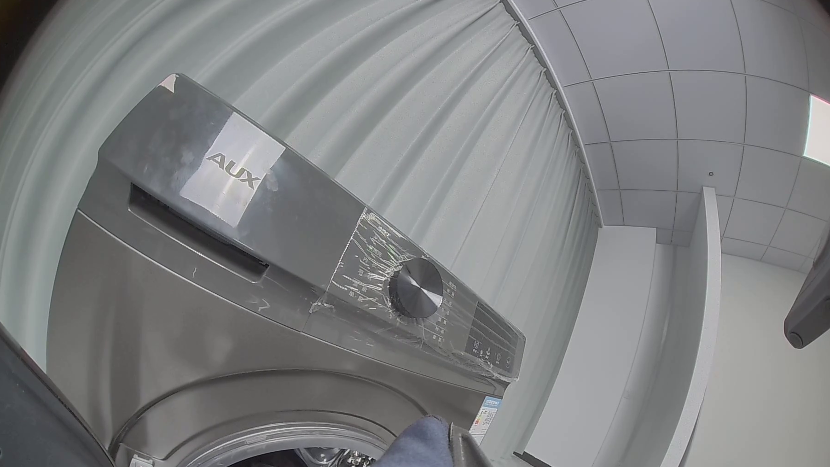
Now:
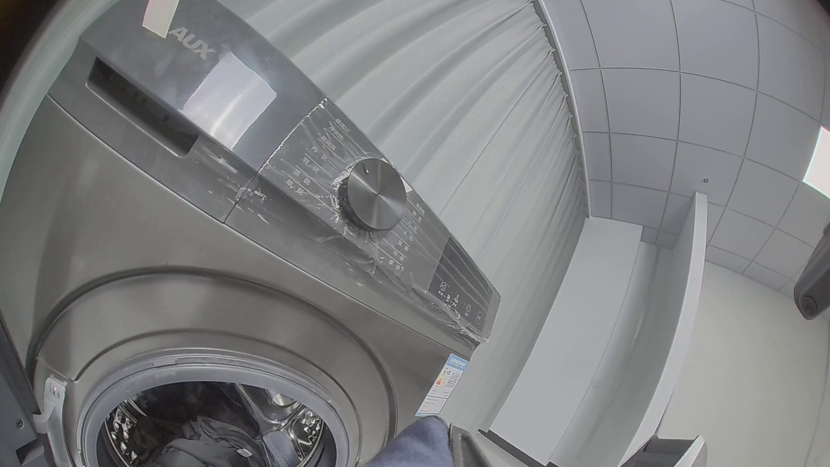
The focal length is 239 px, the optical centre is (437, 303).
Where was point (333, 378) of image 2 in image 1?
[391, 432]
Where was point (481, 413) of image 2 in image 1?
[515, 437]
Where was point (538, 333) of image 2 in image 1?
[565, 350]
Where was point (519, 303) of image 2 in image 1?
[543, 324]
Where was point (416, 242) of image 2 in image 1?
[452, 315]
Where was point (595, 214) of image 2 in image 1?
[608, 223]
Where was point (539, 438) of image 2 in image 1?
[575, 456]
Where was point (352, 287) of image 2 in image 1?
[405, 362]
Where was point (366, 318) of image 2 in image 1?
[417, 383]
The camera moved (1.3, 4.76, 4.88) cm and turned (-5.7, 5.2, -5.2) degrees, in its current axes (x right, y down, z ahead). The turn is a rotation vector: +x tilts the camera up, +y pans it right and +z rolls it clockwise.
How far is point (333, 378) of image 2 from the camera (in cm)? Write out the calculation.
Match in image 1: (391, 432)
Lens distortion: too large to triangulate
Estimated depth ≈ 23.3 cm
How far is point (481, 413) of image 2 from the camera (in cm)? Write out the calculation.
Match in image 1: (515, 437)
Lens distortion: too large to triangulate
Estimated depth ≈ 206.2 cm
